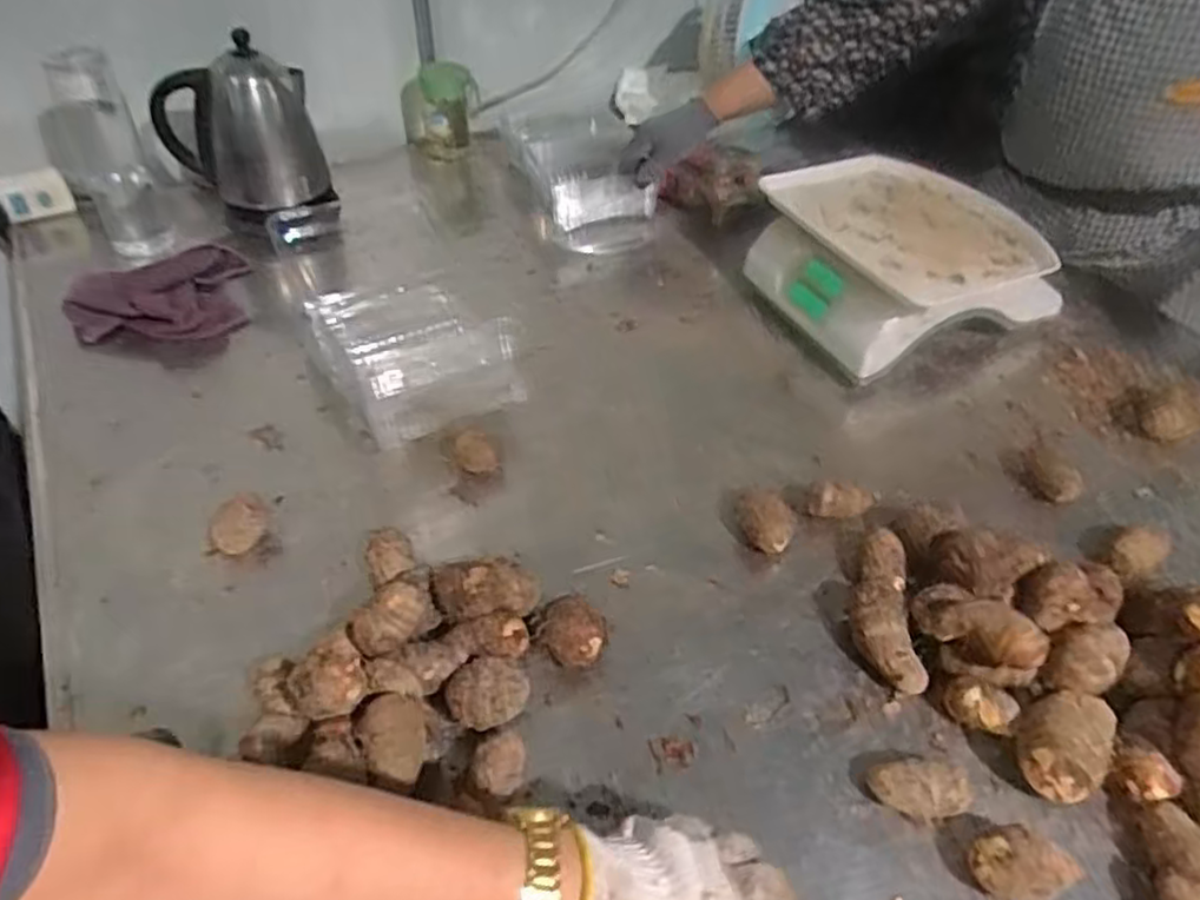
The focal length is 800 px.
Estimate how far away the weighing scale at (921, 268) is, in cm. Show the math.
Edge pixels: (742, 266), (1062, 266)
True size ≈ 37.6 cm
Size in the image = 1062 − 742 = 320 px
Distance = focal length × true size ÷ size in the image = 800 × 37.6 ÷ 320 = 94.0 cm
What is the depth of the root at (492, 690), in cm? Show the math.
Edge pixels: (443, 694), (530, 694)
True size ≈ 6.3 cm
Size in the image = 530 − 443 = 87 px
Distance = focal length × true size ÷ size in the image = 800 × 6.3 ÷ 87 = 57.9 cm
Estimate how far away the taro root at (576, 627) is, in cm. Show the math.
Edge pixels: (574, 593), (574, 669)
True size ≈ 6.0 cm
Size in the image = 669 − 593 = 76 px
Distance = focal length × true size ÷ size in the image = 800 × 6.0 ÷ 76 = 63.2 cm
